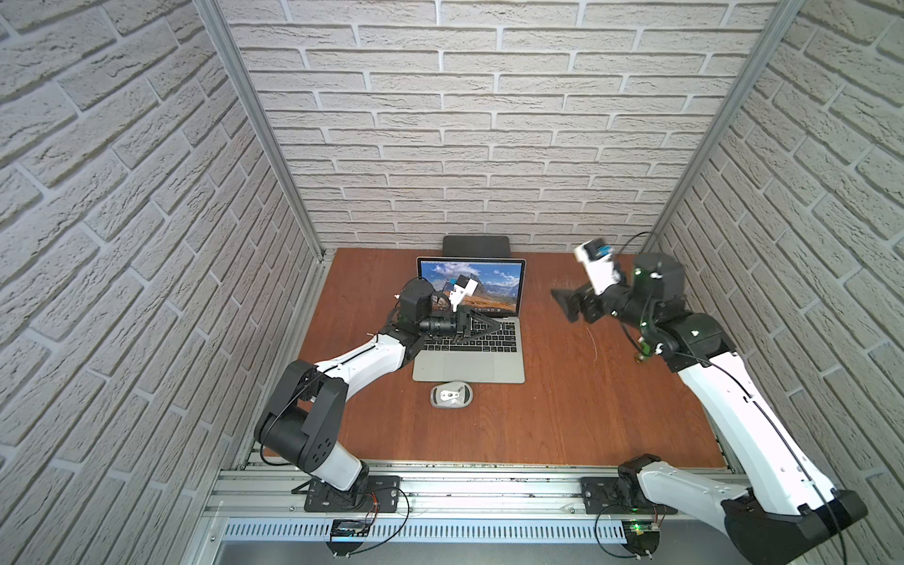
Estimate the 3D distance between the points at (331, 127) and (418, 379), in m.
0.717
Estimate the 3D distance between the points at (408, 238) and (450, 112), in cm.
47.1
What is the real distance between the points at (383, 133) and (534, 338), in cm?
72.3
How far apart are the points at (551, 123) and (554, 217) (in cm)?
32.5
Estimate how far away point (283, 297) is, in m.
1.040
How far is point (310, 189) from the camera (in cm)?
106.7
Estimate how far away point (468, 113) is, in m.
0.888
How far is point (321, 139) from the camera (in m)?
0.946
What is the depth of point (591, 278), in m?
0.595
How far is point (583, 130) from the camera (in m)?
0.924
